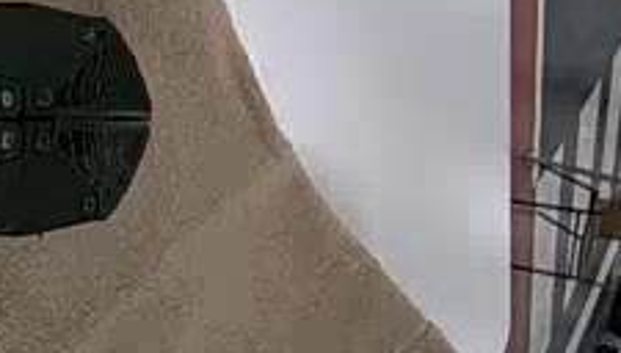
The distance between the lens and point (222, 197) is 30 centimetres.
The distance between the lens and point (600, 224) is 336 centimetres.
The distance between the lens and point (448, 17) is 43 centimetres.
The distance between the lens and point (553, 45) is 348 centimetres.
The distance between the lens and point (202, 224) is 29 centimetres.
